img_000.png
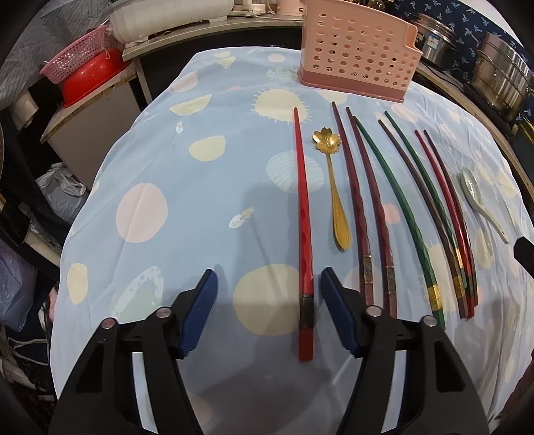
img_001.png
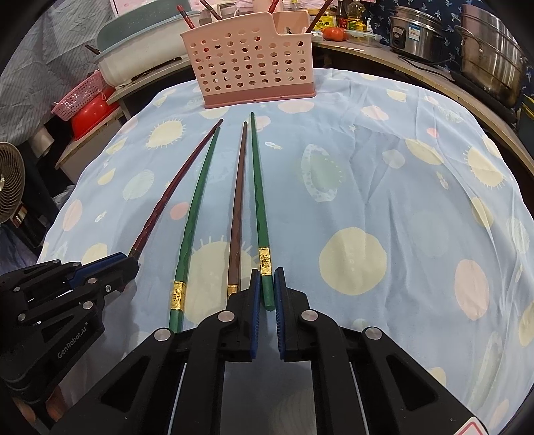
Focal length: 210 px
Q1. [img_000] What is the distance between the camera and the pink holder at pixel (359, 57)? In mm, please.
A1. 203 millimetres.

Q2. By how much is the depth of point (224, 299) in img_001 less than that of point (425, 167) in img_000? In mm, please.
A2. 56 millimetres.

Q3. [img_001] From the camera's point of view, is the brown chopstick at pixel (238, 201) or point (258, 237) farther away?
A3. The brown chopstick at pixel (238, 201).

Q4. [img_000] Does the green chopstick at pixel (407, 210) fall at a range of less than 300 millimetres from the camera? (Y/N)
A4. Y.

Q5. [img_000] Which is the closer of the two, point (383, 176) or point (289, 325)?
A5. Point (289, 325).

